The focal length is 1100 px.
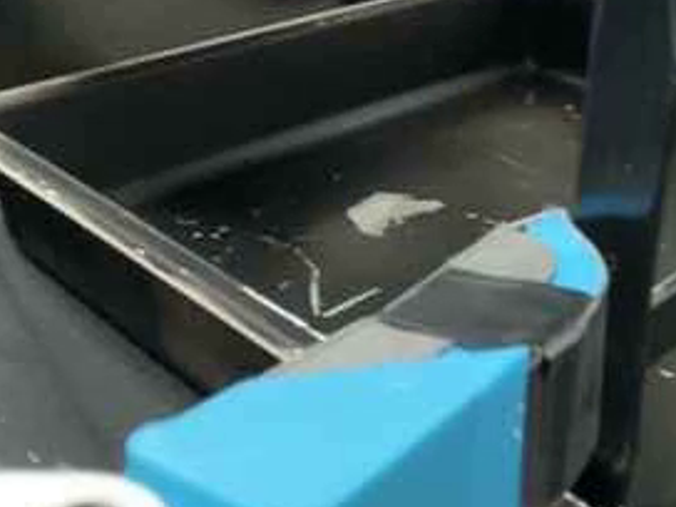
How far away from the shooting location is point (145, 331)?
30.2 cm

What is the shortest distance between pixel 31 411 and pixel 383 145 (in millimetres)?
206

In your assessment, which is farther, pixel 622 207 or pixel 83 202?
pixel 83 202

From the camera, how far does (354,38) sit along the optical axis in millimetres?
434

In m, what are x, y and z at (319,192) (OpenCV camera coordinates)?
(-0.007, -0.022, 0.394)

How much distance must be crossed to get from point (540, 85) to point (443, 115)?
0.197 ft

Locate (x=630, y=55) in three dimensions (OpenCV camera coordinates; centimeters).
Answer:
(4.1, -2.7, 15.1)

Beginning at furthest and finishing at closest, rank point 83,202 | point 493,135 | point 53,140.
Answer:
point 493,135 > point 53,140 > point 83,202

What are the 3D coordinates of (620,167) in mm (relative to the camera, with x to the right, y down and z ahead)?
(41, -12, 159)

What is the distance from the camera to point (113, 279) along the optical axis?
302mm

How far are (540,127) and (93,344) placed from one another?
0.213 meters

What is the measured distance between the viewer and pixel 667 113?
150mm

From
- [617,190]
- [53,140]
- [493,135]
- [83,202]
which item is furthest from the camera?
[493,135]

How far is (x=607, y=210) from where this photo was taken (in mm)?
163

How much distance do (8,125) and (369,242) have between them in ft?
0.383

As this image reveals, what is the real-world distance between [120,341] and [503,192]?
14.9 cm

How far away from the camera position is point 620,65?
0.500ft

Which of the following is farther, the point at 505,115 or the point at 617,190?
the point at 505,115

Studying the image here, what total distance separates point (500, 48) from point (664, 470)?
27.4 cm

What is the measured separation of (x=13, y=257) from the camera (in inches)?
13.97

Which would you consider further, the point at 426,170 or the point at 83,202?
the point at 426,170

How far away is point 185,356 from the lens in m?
0.288

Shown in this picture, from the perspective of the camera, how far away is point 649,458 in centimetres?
26.9
